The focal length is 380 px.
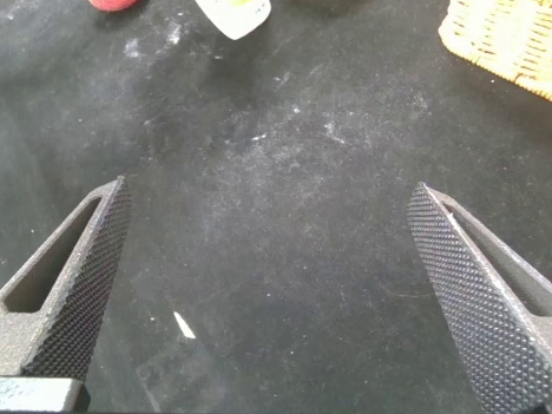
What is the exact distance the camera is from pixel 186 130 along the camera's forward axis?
1.053 ft

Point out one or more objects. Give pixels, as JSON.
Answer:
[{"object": "pink-red peach", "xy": [111, 1]}]

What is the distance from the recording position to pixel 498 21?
24.1 centimetres

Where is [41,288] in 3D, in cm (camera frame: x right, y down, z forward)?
(-6.1, 2.1, 9.4)

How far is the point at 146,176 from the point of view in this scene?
0.31m

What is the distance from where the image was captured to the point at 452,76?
0.28 meters

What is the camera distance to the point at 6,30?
46.1 centimetres

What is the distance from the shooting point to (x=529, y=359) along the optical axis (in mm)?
79

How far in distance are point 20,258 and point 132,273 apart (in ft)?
0.39

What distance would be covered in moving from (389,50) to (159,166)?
0.20 metres

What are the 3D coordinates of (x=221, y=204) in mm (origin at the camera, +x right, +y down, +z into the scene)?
(-41, -2, 283)

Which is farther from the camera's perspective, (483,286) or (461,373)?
(461,373)

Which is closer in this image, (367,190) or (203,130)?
(367,190)

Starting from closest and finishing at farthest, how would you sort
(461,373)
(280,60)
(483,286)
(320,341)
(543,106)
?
(483,286) < (461,373) < (320,341) < (543,106) < (280,60)

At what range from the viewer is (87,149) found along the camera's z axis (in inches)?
13.43

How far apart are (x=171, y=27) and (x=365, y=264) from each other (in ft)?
0.99

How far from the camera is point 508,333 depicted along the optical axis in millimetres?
85

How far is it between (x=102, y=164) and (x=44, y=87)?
0.483ft
